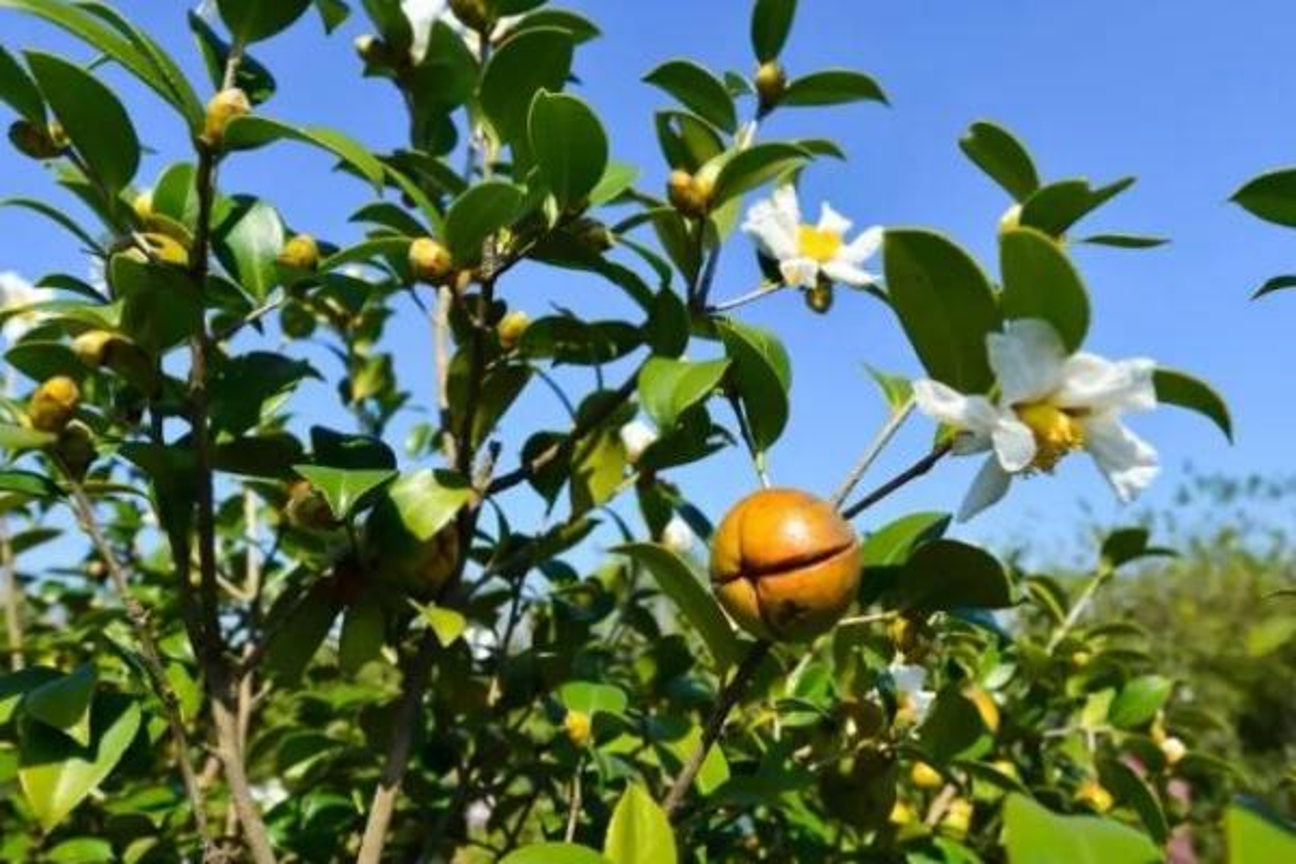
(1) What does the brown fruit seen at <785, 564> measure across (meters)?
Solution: 0.039
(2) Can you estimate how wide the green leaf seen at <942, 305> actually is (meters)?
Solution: 0.024
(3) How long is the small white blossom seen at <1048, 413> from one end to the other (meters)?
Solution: 0.060
